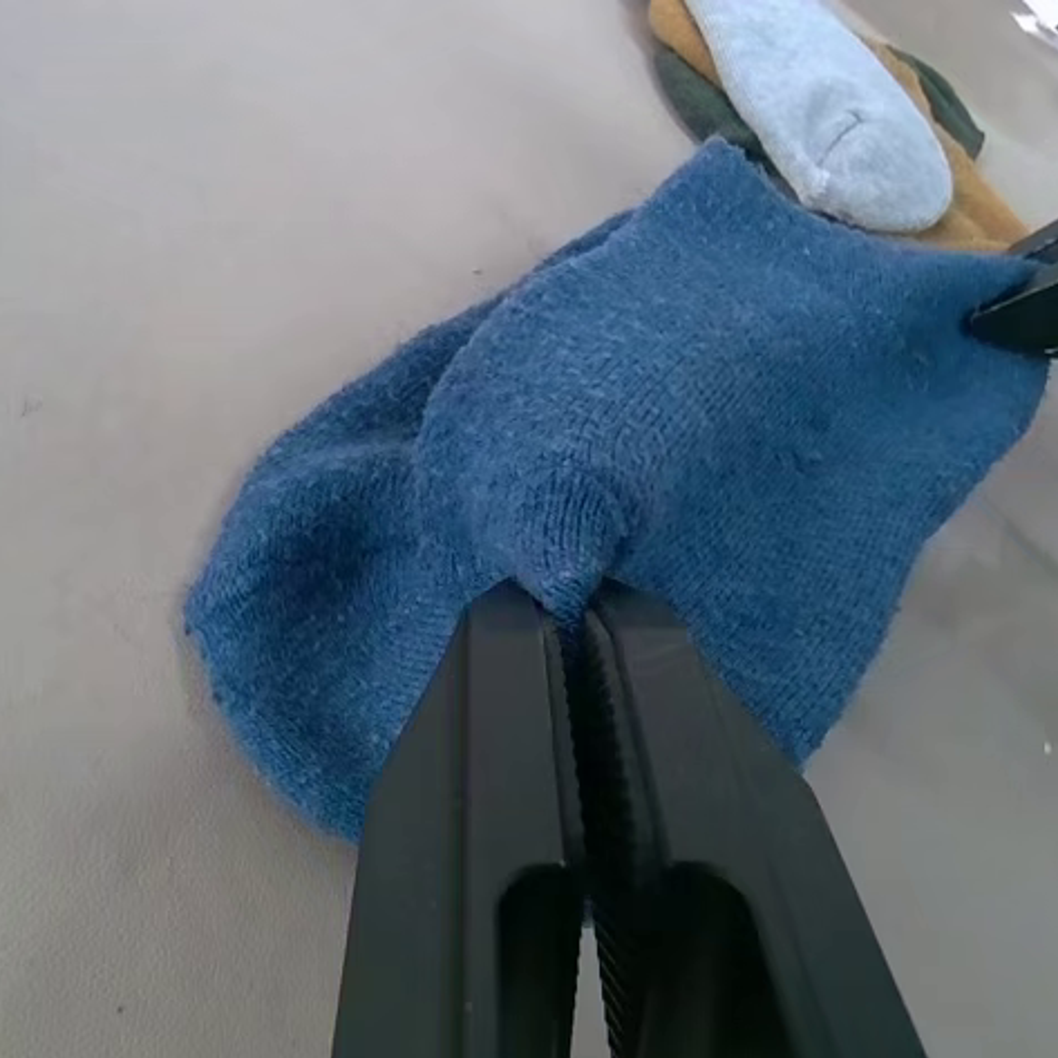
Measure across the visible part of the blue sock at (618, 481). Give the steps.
Actual span: about 7.7 cm
Endpoints: (497, 299), (803, 760)
Span in the image = sqrt((803 - 497)^2 + (760 - 299)^2) = 553 px
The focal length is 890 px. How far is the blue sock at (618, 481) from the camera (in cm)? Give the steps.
Depth = focal length * actual span / span in the image = 890 * 7.7 / 553 = 12.4 cm
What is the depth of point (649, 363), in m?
0.12
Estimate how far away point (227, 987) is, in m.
0.10
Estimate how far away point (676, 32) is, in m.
0.28
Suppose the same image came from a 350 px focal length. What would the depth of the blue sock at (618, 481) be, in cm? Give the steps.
Depth = focal length * actual span / span in the image = 350 * 7.7 / 553 = 4.9 cm
